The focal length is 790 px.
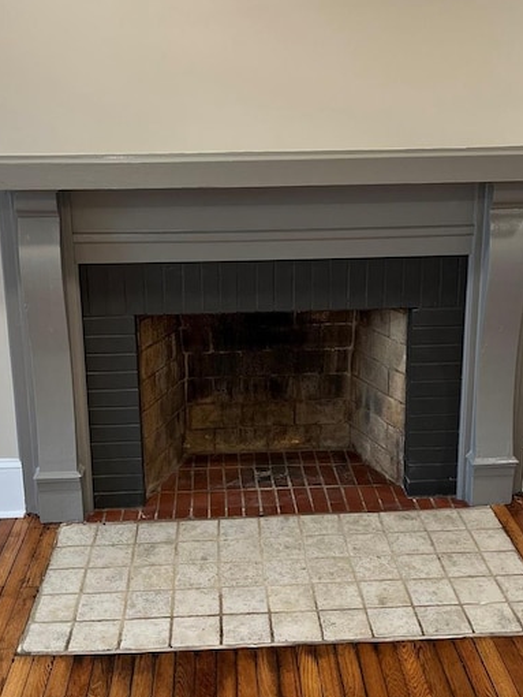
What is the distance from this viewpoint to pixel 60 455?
278 centimetres

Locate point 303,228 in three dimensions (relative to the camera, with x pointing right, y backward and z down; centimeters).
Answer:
(14, -265, -40)

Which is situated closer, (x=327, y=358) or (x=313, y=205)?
(x=313, y=205)

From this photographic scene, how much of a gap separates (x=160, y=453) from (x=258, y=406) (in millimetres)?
486

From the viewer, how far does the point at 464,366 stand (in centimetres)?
286

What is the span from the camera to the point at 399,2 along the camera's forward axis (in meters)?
2.48

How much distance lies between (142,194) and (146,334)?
587 millimetres

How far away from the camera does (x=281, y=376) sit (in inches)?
132

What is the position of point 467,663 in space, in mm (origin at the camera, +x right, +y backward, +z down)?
(552, -2133, 843)

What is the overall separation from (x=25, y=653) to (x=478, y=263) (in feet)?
6.16

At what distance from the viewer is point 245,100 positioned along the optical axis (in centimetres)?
254

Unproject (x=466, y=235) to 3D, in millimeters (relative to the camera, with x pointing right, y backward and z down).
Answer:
(702, -2709, -387)

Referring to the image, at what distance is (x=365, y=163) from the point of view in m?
2.48

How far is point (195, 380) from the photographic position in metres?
3.33

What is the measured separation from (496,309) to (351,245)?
54cm

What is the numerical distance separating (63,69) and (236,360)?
1346 mm

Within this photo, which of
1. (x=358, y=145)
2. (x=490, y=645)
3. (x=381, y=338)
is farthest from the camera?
(x=381, y=338)

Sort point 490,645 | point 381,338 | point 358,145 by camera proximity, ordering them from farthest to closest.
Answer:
point 381,338, point 358,145, point 490,645

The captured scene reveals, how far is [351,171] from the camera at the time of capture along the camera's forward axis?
8.14 feet

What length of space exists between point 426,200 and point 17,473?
1.73m

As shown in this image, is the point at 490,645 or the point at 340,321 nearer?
the point at 490,645

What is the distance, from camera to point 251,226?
8.65ft
